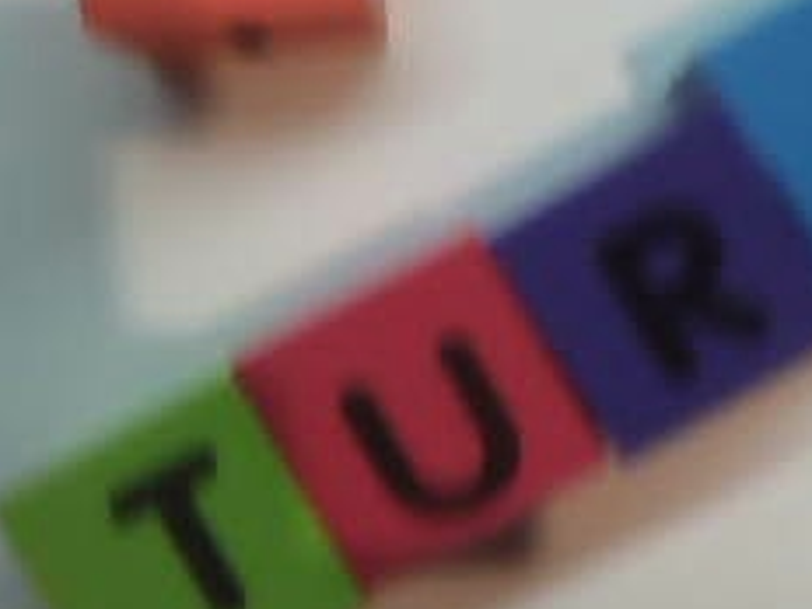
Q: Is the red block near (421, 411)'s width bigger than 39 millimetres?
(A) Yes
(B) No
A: A
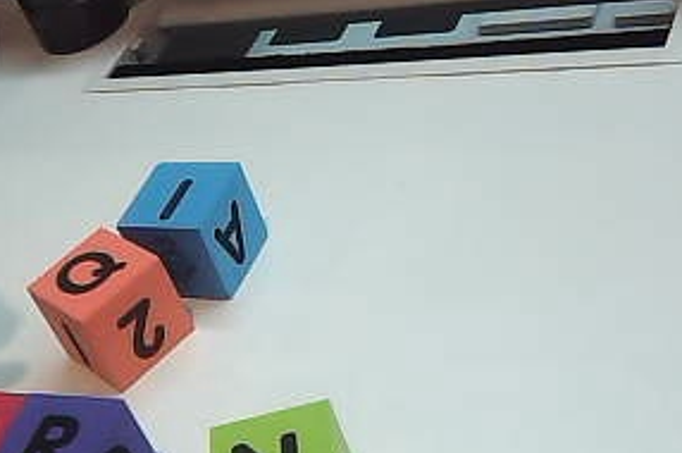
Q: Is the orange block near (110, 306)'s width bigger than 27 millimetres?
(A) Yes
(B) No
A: A
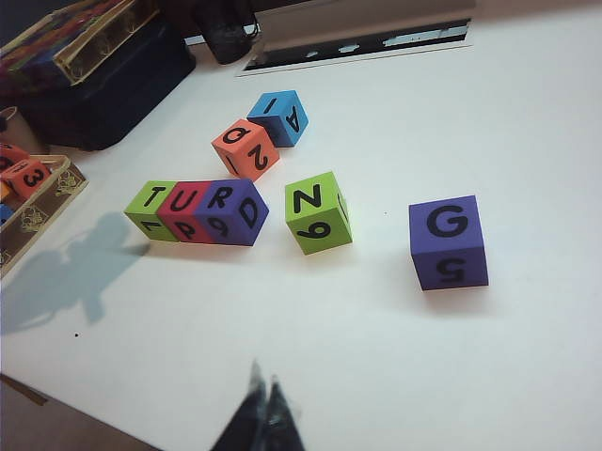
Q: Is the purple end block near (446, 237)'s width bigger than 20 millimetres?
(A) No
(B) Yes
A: B
